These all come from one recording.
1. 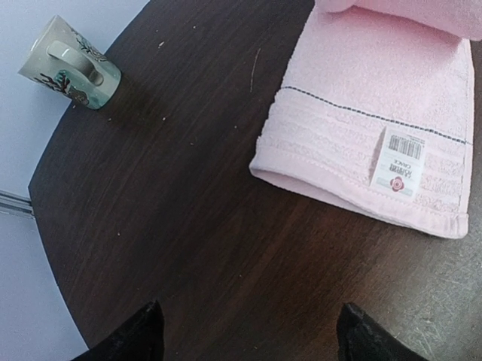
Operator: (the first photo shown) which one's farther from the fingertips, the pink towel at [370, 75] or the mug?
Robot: The mug
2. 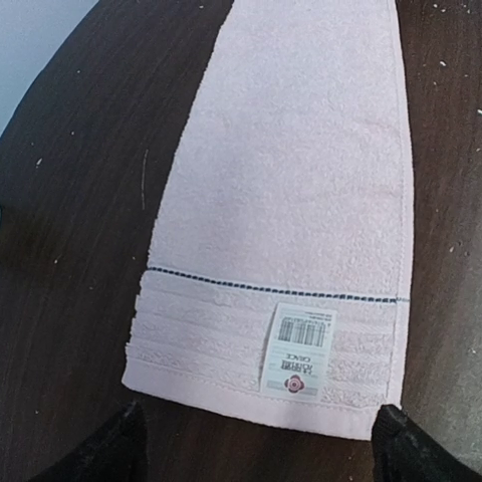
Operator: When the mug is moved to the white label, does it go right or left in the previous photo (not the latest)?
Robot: Right
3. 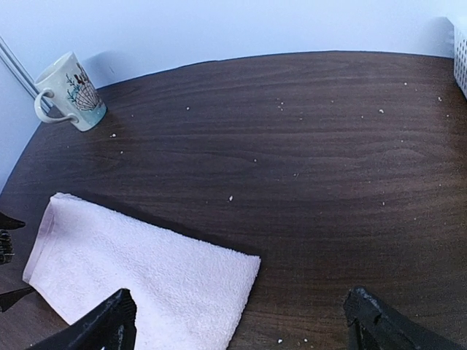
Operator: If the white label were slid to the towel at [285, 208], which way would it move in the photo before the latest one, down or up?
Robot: Up
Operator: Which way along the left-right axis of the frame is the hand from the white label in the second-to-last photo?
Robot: Left
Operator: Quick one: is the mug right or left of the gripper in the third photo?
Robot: Left
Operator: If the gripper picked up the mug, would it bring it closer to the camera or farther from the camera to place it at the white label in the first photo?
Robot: Closer
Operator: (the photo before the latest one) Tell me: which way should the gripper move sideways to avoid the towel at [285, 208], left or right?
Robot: Left
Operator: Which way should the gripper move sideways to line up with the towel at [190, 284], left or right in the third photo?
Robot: Left
